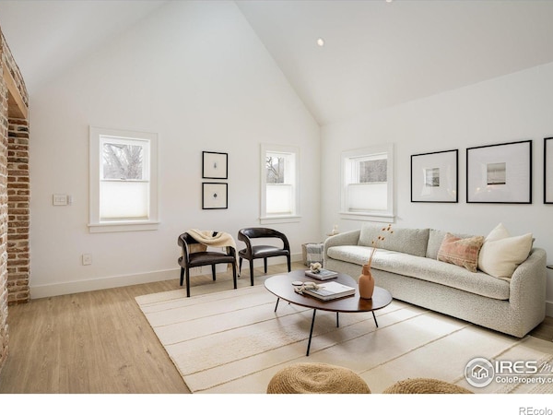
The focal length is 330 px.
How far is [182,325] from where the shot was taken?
3.04 meters

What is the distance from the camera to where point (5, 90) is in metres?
2.44

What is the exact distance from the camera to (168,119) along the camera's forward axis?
4.59m

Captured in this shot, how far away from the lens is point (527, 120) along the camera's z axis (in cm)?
335

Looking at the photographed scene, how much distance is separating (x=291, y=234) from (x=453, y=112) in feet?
10.2

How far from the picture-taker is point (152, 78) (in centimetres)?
446

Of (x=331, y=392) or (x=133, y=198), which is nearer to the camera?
(x=331, y=392)

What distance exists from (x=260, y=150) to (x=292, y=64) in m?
1.48

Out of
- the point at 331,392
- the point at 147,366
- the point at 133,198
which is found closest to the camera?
the point at 331,392

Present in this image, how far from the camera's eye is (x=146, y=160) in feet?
14.9

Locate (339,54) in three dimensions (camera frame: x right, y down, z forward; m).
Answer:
(0.89, -2.15, 4.58)

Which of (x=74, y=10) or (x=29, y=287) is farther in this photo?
(x=29, y=287)

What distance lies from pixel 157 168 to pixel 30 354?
2.62 metres

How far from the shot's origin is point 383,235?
4455 millimetres

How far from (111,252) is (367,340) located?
10.9 feet

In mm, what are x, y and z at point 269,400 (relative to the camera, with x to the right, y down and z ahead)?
(-22, 631, 1067)

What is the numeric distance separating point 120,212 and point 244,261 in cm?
201

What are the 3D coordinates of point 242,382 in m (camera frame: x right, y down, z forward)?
(-0.22, 1.13, 2.11)

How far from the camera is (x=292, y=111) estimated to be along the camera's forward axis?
5.75 metres

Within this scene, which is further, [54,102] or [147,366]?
[54,102]

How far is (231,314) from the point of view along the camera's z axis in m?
3.30

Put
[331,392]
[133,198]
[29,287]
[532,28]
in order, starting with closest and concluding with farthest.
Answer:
1. [331,392]
2. [532,28]
3. [29,287]
4. [133,198]

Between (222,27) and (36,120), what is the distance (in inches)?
110
